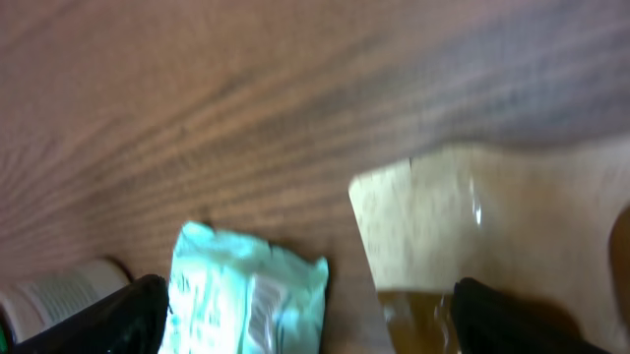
### find the forward offset of the jar from the fingertips along the gripper's axis
Measure in inches.
approximately 1.9 inches

### how much do we translate the arm in the plane normal to the approach direction to target the jar
Measure in inches.
left: 5.5 inches, down: 2.2 inches

